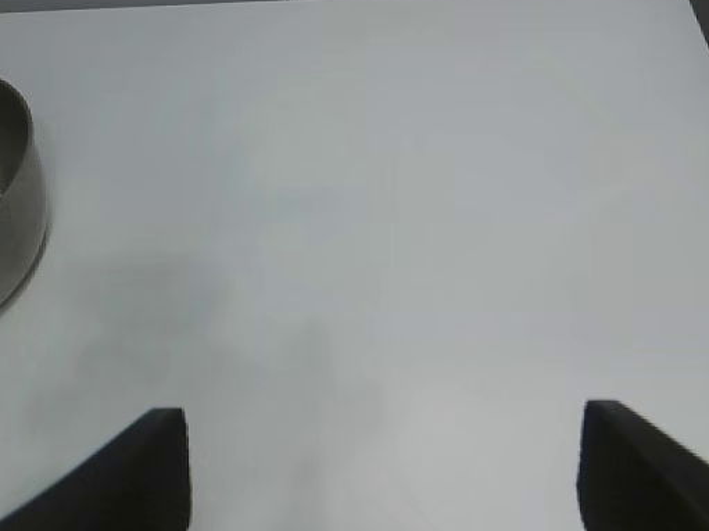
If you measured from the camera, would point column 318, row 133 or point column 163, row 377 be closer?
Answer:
point column 163, row 377
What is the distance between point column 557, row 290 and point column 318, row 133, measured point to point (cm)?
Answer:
~20.3 centimeters
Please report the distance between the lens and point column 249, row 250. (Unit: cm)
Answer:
~44.0 centimeters
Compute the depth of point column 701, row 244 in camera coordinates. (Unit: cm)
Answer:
~41.6 centimeters
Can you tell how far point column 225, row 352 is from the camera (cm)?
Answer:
~39.5 centimeters
